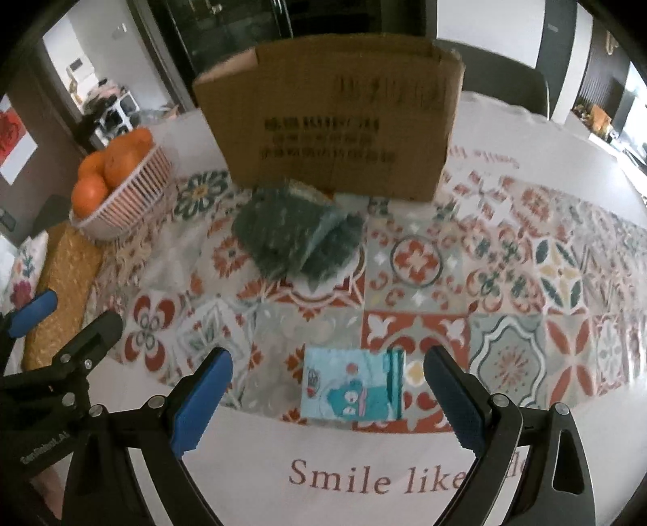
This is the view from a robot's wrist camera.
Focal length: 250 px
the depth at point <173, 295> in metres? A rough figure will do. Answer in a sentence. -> It's about 0.24 meters away.
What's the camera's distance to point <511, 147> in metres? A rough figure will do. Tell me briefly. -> Roughly 0.28 meters from the viewpoint.
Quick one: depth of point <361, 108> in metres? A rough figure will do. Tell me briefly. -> Approximately 0.16 meters.
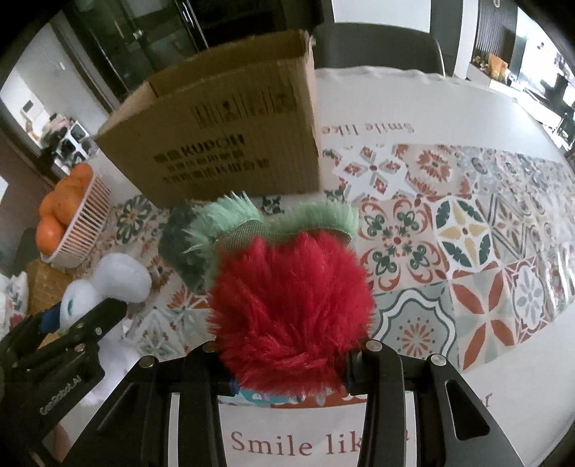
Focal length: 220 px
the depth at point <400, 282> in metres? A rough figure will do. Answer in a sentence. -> It's about 0.19 meters away.
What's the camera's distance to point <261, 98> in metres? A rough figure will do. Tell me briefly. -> Roughly 0.13 meters from the viewpoint.
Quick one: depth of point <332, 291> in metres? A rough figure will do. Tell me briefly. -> Approximately 0.07 meters.
